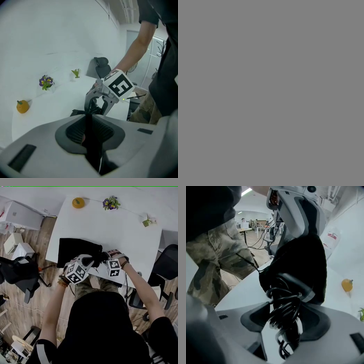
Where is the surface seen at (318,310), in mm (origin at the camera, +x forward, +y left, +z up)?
(50, -61, -52)

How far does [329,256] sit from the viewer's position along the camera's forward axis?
712 millimetres

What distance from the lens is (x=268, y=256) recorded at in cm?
169.8

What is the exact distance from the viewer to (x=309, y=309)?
6.2 centimetres

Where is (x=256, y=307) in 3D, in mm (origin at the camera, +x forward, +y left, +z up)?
(79, 33, -53)

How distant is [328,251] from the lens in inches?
26.85

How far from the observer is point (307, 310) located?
0.064 metres

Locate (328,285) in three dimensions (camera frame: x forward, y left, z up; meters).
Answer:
(0.185, -0.276, -0.058)

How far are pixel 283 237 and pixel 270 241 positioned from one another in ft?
0.769

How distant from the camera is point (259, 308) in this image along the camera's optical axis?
77 millimetres

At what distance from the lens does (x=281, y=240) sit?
2.483 ft

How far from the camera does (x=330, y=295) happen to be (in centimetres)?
15.0

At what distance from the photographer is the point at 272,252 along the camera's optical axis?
0.924 m
